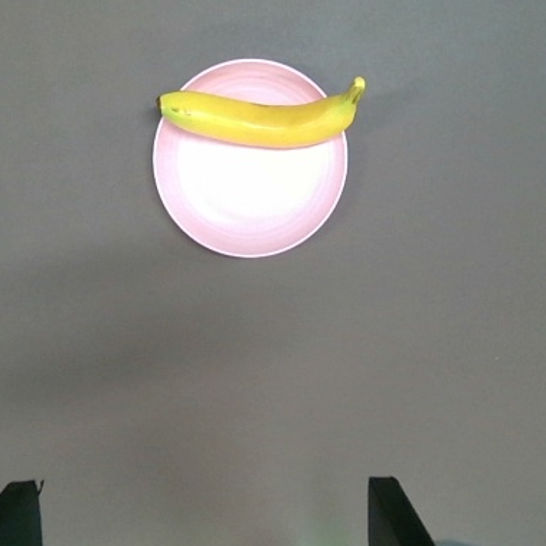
<question>How far would the fingers have to move in a straight line to touch the banana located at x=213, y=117? Tell me briefly.</question>
<answer>Straight-line range from the fingertips to the banana: 42.9cm.</answer>
